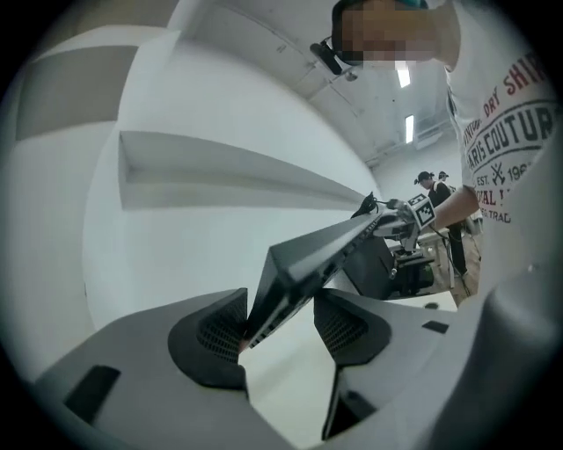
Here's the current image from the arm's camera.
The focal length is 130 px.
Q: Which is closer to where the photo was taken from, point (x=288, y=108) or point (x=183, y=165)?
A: point (x=183, y=165)
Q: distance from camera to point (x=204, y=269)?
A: 36.5 cm
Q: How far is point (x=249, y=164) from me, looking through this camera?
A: 50.2 cm
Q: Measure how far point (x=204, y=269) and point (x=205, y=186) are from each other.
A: 29.7 cm
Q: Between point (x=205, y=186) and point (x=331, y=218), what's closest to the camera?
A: point (x=205, y=186)
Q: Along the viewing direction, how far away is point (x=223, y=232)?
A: 44.5 cm
